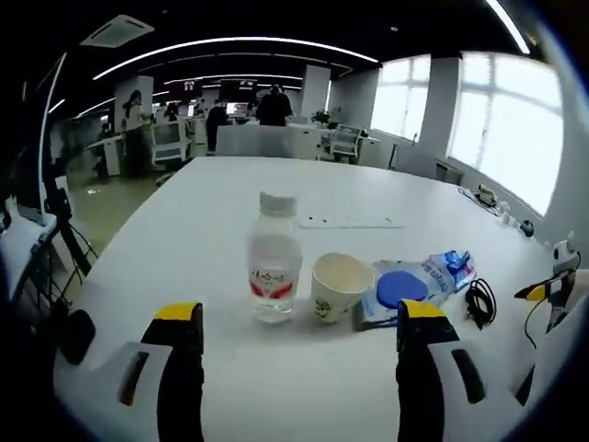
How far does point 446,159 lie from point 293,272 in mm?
3007

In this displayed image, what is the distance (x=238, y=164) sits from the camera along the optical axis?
785 millimetres

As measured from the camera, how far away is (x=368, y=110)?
405.0 cm

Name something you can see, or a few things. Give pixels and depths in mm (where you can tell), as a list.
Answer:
- water bottle (274, 261)
- white table (230, 193): 527 mm

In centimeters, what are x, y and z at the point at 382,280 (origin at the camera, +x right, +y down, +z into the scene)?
(13.7, 10.2, 29.3)

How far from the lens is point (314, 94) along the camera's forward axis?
189.80 inches

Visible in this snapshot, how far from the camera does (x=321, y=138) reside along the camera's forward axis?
307.1cm

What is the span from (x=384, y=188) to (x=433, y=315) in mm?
744

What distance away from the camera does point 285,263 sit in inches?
6.74

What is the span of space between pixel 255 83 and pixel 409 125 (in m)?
2.798

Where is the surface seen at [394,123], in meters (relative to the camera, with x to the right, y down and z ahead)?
(1.885, -1.902, 3.231)

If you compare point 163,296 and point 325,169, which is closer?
point 163,296

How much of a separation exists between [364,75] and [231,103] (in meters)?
3.657

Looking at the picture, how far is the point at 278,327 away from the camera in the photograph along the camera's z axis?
0.726 ft

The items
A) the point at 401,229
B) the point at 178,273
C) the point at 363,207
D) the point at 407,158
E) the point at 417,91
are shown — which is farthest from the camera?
the point at 417,91

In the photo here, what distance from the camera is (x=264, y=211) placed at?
151 millimetres

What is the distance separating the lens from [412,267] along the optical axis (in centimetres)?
33.1

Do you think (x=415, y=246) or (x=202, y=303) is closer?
(x=202, y=303)
